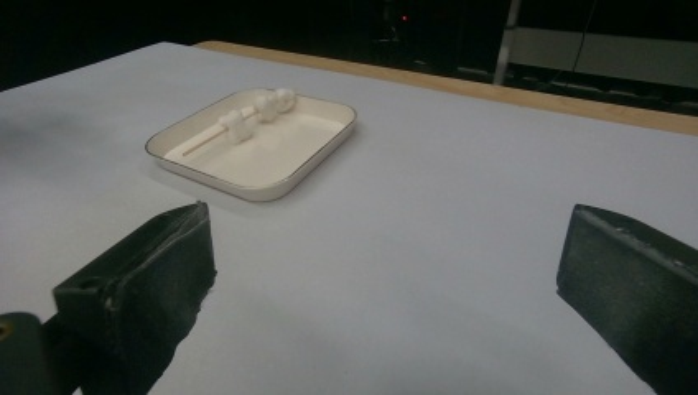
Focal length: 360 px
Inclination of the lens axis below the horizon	39 deg
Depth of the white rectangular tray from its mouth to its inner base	1.7 cm
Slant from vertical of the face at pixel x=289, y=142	89 deg
